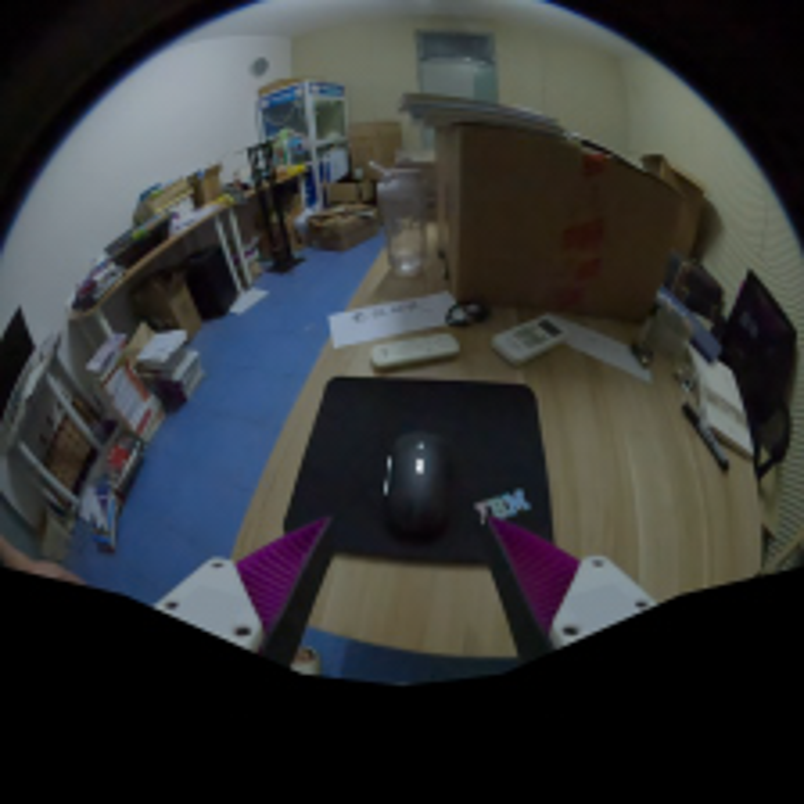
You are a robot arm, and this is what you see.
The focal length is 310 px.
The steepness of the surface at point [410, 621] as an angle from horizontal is 0 degrees.
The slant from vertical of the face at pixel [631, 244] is 2 degrees.
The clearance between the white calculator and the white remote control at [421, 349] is 50 mm.
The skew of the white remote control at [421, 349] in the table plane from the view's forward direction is 80 degrees.
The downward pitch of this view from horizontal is 50 degrees.
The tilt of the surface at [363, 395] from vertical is 88 degrees.
